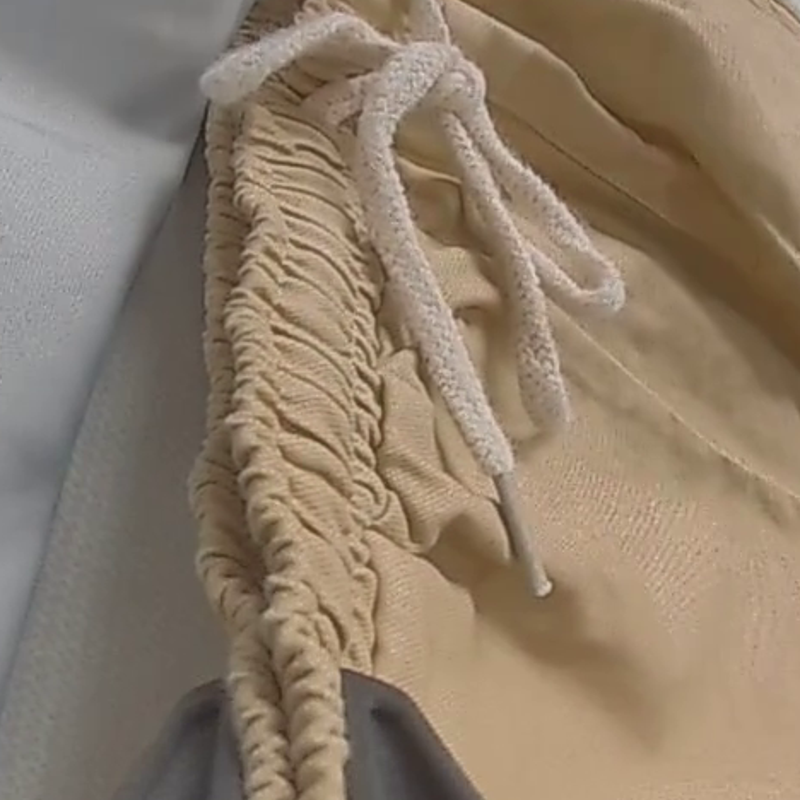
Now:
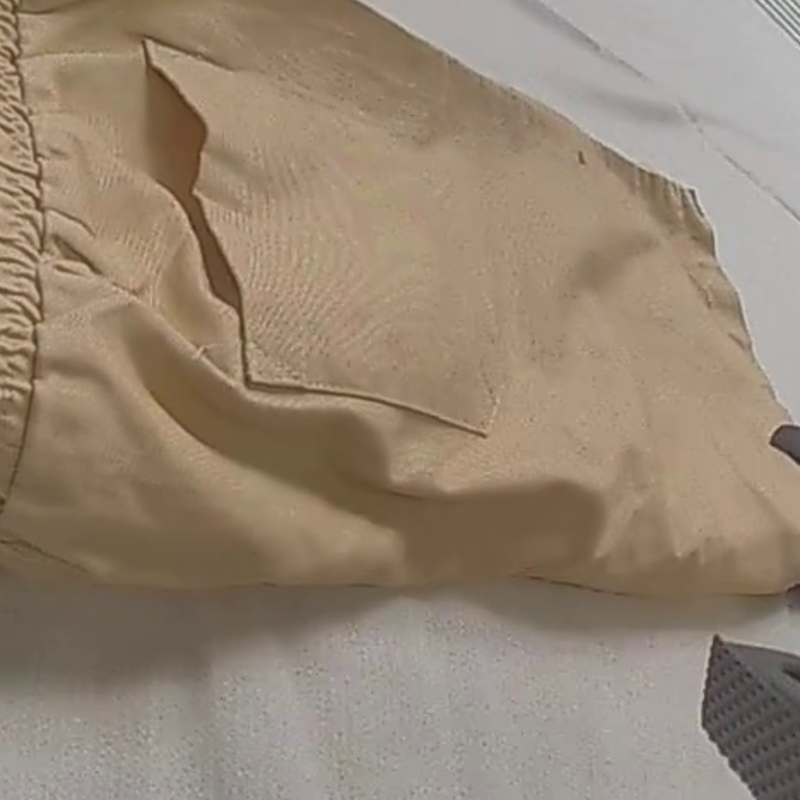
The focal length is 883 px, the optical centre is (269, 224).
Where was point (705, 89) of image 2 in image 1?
out of view
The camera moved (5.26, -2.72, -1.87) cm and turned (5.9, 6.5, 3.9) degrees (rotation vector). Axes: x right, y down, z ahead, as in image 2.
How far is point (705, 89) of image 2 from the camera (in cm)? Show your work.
Same point in image 1: out of view, so can't triangulate
Depth by eye ≈ 74.4 cm
